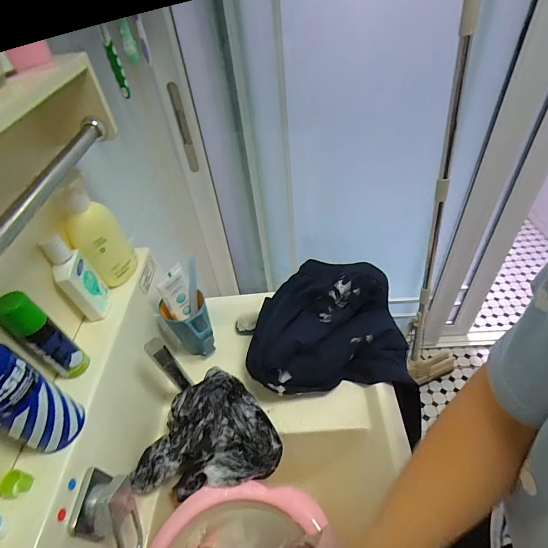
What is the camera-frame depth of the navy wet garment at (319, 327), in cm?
58.1
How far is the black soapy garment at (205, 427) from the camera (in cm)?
47.9
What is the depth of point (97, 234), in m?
0.458
